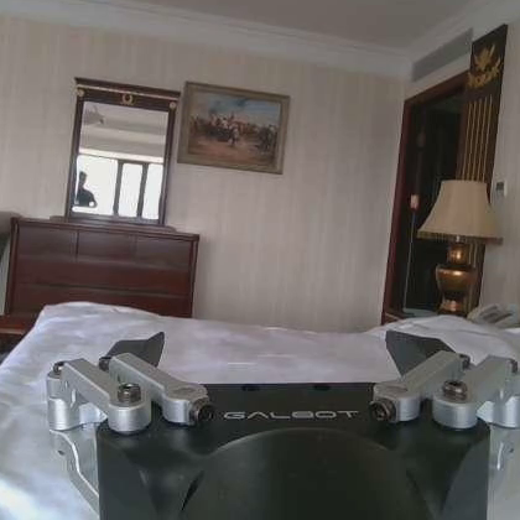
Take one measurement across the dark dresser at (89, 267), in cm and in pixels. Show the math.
Real span ≈ 113.0 cm
Edges: (10, 265), (194, 271)
Span in pixels = √((194 − 10)² + (271 − 265)²) = 184 px
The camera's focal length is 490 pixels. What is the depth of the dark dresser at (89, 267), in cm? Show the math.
Depth = focal length × real span ÷ span in pixels = 490 × 113.0 ÷ 184 = 300.9 cm
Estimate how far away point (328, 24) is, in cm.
355.2
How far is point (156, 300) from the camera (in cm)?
314.5
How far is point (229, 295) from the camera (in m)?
3.719
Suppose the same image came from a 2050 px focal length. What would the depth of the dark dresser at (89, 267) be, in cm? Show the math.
Depth = focal length × real span ÷ span in pixels = 2050 × 113.0 ÷ 184 = 1259.0 cm
